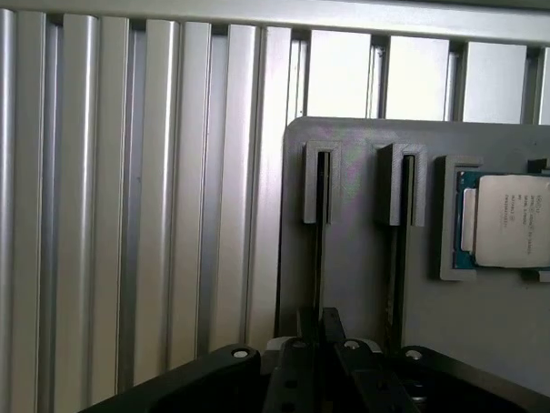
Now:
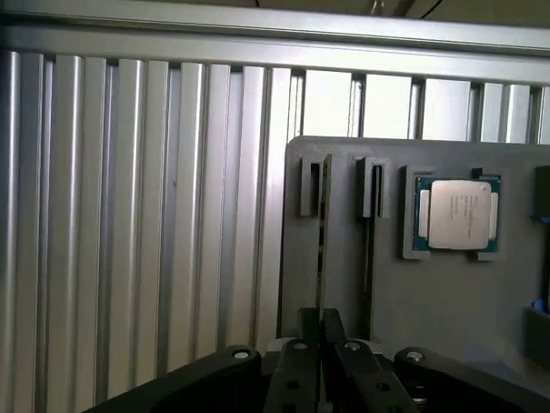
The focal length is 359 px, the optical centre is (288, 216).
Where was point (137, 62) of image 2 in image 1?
[88, 18]
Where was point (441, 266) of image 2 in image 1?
[487, 288]
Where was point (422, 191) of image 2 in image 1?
[466, 190]
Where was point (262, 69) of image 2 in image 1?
[253, 29]
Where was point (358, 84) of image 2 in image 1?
[379, 48]
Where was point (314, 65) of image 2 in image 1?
[322, 23]
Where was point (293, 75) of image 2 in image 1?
[293, 37]
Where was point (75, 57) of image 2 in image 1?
[5, 11]
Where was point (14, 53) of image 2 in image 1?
out of view
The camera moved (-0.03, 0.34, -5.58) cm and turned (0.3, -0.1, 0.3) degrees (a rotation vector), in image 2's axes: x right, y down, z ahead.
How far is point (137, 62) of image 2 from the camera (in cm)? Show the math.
Match in image 1: (88, 18)
Lens distortion: small
With the camera's turn undone = (88, 18) rotated by (-0.3, 0.1, -0.3) degrees = (88, 22)
Shift in x = 88 - 137 = -49 px
Pixels from centre = 88 - 288 = -200 px
Depth = (focal length * move right - pixels from centre * move ahead) / shift = (359 * (-0.03) - (-200) * (-5.58)) / (-49) = (-10.77 - 1116) / (-49) = -1126.77 / (-49) = 23.0 cm
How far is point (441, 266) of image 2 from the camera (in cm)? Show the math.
Match in image 1: (487, 288)
Lens distortion: small
With the camera's turn undone = (487, 288) rotated by (-0.3, 0.1, -0.3) degrees = (488, 289)
Shift in x = 488 - 441 = 47 px
Pixels from centre = 488 - 288 = 200 px
Depth = (focal length * move right - pixels from centre * move ahead) / shift = (359 * (-0.03) - 200 * (-5.58)) / 47 = (-10.77 - (-1116)) / 47 = 1105.23 / 47 = 23.5 cm
